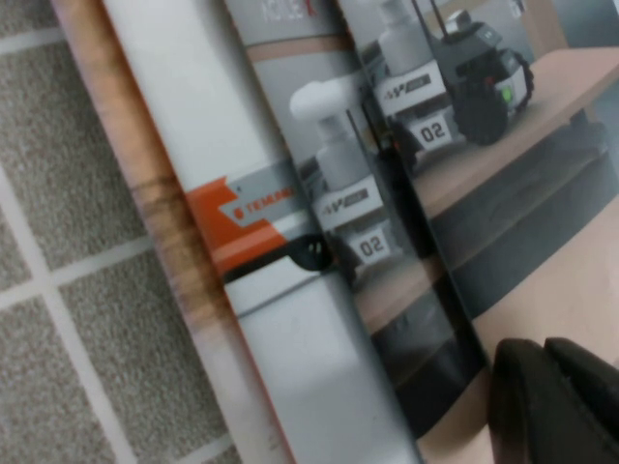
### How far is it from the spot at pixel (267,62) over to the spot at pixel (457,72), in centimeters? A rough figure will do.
Roughly 4 centimeters.

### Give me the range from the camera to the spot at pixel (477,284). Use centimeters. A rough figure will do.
Depth: 13 centimeters.

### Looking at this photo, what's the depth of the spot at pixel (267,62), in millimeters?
It's 108 millimeters away.

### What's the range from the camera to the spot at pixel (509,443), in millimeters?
Looks like 100 millimeters.

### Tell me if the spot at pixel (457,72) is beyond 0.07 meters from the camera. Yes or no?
yes

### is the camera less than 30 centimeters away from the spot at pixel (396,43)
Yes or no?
yes

